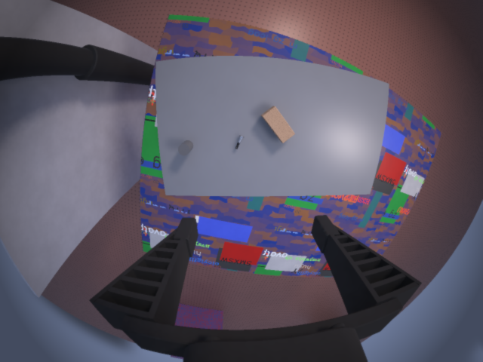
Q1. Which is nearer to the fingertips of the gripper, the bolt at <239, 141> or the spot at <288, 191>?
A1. The bolt at <239, 141>.

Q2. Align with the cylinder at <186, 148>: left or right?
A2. Left.

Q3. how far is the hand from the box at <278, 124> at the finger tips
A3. 292 mm.

